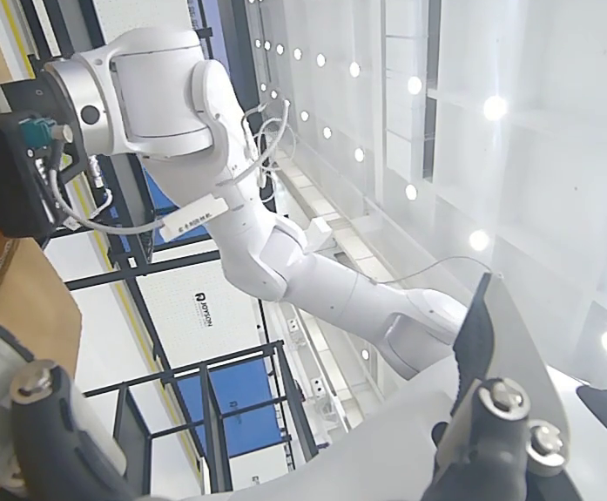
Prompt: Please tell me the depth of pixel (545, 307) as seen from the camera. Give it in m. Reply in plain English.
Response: Approximately 4.90 m.

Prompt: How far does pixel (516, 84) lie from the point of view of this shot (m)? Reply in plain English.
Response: The depth is 4.75 m.

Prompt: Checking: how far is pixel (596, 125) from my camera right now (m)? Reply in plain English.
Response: It's roughly 4.24 m from the lens.

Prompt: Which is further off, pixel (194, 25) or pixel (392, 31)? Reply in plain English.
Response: I'd go with pixel (392, 31).

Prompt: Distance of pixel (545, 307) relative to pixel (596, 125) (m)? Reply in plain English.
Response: Roughly 2.01 m.

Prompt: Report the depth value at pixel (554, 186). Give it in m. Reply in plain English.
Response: Roughly 4.73 m from the viewpoint.

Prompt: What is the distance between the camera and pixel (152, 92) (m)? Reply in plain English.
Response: 0.34 m, roughly.

